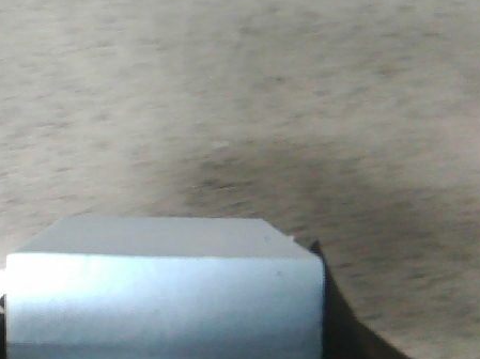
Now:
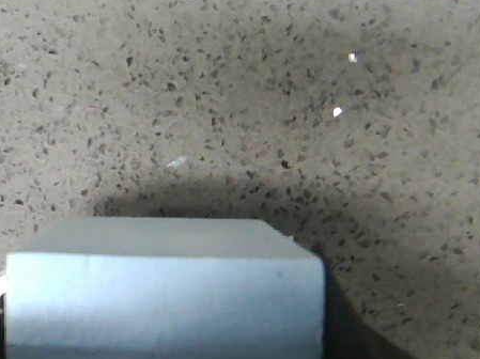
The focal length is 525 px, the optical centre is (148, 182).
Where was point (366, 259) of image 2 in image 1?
hidden
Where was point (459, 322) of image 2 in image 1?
hidden
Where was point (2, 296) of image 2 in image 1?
on the gripper
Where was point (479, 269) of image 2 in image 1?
hidden
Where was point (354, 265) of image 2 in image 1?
hidden
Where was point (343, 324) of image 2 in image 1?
on the gripper
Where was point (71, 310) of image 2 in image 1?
moved
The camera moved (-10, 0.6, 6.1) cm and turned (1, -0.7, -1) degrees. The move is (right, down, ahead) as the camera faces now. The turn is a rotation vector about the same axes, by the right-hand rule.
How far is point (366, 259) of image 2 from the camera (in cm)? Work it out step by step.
Same point in image 1: hidden, so can't triangulate
Estimated depth ≈ 16.4 cm
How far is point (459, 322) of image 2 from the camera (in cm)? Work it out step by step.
Same point in image 1: hidden, so can't triangulate
Estimated depth ≈ 16.1 cm
